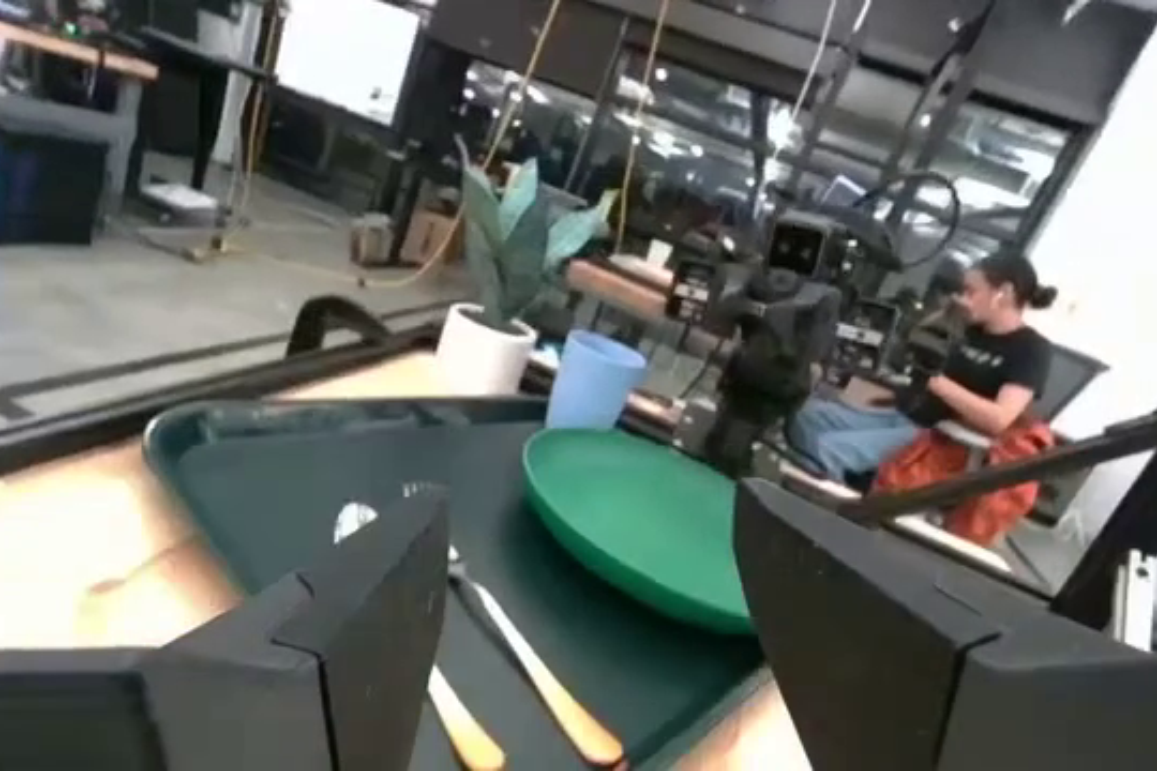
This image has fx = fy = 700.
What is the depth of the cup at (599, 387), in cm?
64.4
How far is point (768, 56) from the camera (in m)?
4.38
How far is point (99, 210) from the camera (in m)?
3.23
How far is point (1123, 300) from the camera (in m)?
3.73
